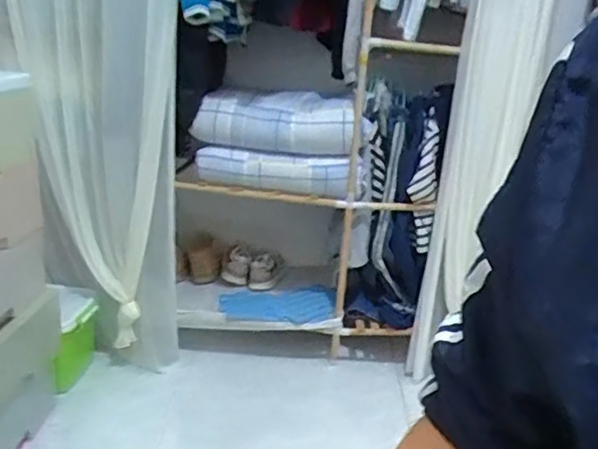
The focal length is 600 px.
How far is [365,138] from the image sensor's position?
5.077ft

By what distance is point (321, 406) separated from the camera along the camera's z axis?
1.516 metres

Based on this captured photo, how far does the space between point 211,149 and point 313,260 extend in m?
0.547

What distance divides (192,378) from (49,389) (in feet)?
1.223

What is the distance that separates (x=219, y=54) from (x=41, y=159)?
528mm

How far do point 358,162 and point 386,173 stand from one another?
0.326ft

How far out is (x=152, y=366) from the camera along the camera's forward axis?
1622mm

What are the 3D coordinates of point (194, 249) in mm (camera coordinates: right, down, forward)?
(-302, 73, 1726)

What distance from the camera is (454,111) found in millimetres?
1396

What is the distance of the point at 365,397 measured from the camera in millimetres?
1560

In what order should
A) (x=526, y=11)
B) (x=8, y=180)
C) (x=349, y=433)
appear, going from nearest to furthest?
(x=8, y=180), (x=526, y=11), (x=349, y=433)

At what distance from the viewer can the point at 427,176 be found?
4.905 ft

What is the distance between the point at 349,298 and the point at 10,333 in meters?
0.852

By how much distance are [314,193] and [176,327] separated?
1.817ft

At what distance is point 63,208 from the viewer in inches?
55.48

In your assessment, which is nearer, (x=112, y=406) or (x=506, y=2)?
(x=506, y=2)

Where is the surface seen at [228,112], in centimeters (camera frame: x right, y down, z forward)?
(-18.1, -28.6, 152.4)

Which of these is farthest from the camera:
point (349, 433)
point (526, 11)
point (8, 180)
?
point (349, 433)

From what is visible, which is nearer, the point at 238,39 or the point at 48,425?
the point at 48,425

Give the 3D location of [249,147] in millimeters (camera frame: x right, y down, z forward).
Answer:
(-128, -197, 1524)

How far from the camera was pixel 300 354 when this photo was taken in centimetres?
168.4

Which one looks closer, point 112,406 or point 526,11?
point 526,11

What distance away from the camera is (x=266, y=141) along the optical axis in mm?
1519
